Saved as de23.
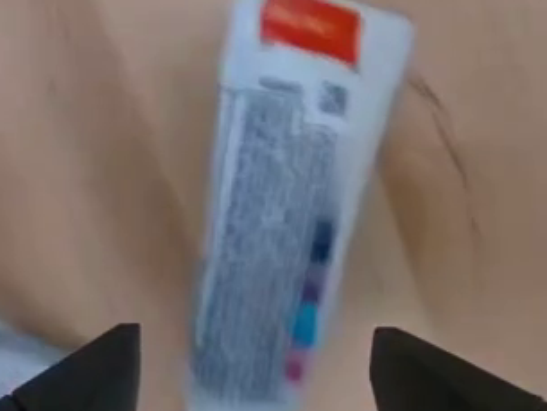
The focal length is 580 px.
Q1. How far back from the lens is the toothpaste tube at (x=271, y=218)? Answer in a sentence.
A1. Its depth is about 10.6 cm.

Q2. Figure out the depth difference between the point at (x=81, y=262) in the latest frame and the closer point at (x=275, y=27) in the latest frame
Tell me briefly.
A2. 2.8 cm.

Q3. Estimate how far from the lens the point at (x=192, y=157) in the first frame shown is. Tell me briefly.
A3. Depth: 12.2 cm.

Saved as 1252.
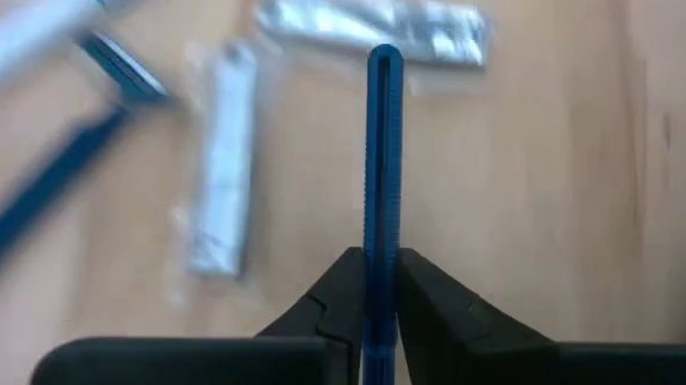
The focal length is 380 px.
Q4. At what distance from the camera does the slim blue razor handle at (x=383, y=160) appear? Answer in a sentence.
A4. It's 9.9 cm away.

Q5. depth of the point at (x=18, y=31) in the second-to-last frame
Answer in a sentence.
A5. The camera is 11.8 cm from the point at (x=18, y=31) in the second-to-last frame.

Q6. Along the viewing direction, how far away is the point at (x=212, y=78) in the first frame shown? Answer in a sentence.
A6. It's about 11.9 cm away.

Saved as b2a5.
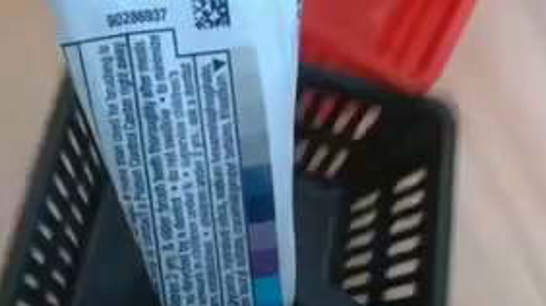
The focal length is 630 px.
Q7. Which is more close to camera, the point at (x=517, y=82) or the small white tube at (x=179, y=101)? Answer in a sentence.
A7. The small white tube at (x=179, y=101) is closer.

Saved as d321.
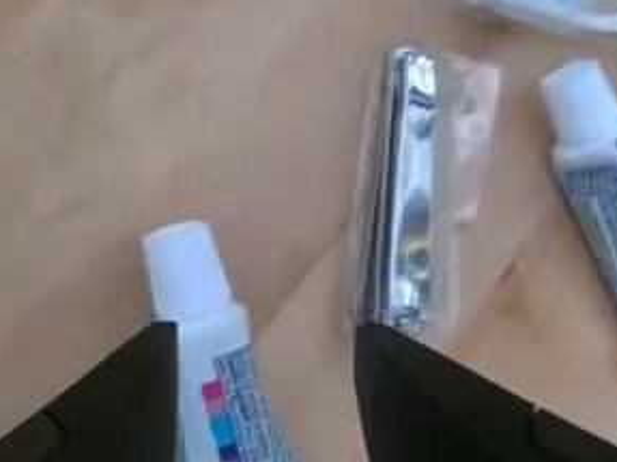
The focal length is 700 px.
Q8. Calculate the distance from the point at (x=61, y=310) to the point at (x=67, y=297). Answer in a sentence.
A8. The distance is about 0.3 cm.

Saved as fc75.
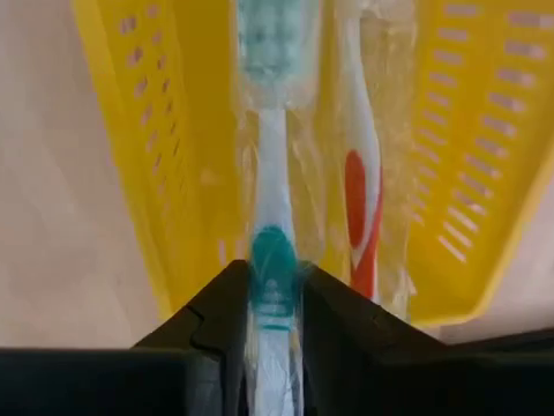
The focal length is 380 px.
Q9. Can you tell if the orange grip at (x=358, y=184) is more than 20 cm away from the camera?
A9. No.

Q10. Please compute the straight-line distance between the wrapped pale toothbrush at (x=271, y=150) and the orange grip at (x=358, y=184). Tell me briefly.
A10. Just about 3.2 cm.

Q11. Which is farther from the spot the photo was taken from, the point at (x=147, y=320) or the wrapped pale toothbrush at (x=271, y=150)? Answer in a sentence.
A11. The point at (x=147, y=320) lies farther out.

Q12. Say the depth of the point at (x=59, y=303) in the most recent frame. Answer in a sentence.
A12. It's roughly 17.5 cm from the lens.

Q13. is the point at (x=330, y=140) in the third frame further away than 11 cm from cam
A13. Yes.

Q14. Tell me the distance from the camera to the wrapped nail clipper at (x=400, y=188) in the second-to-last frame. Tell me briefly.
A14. Maybe 18.0 cm.

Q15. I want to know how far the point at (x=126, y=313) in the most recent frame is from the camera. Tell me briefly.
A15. Maybe 18.7 cm.

